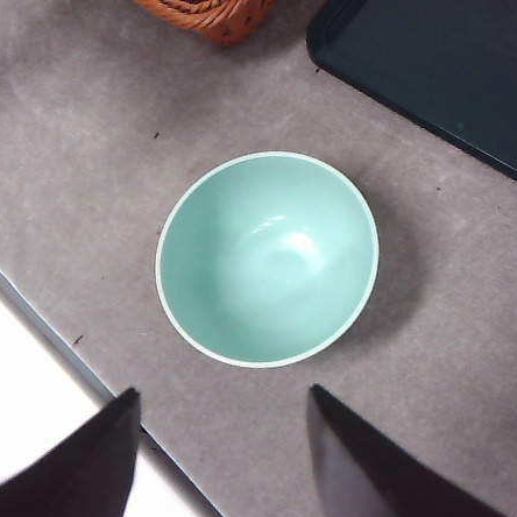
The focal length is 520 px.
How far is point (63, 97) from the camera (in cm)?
42.5
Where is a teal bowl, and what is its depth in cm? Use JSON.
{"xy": [267, 259], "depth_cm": 33.1}
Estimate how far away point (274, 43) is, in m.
0.38
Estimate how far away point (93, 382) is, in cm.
34.8
